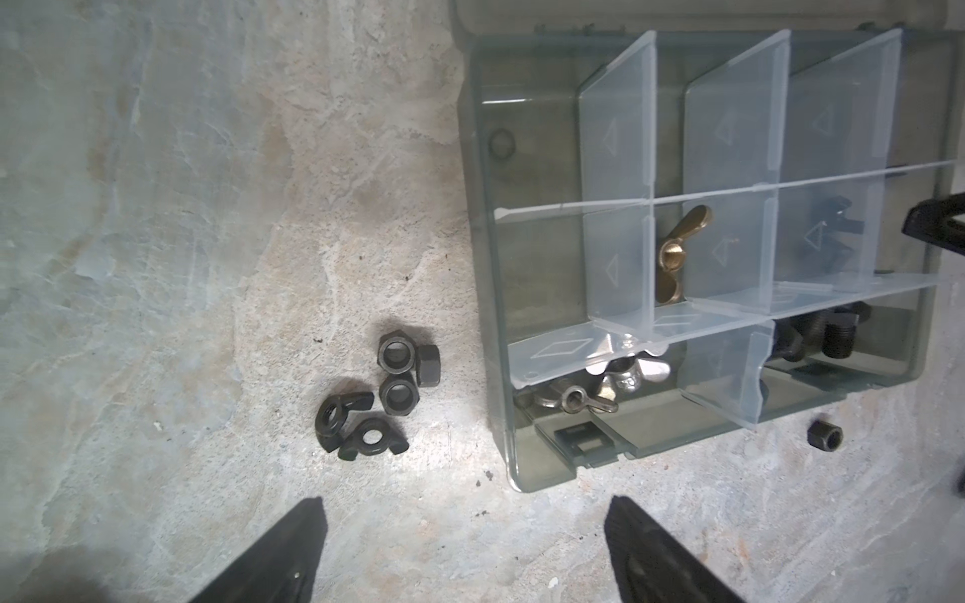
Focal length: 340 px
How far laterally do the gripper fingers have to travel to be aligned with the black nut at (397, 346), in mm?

About 38 millimeters left, I think.

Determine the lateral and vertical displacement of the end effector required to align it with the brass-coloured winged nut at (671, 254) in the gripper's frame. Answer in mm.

Shift 132 millimeters right and 27 millimeters up.

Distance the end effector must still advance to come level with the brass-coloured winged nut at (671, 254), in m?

About 0.144 meters.

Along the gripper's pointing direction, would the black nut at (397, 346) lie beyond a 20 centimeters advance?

No.

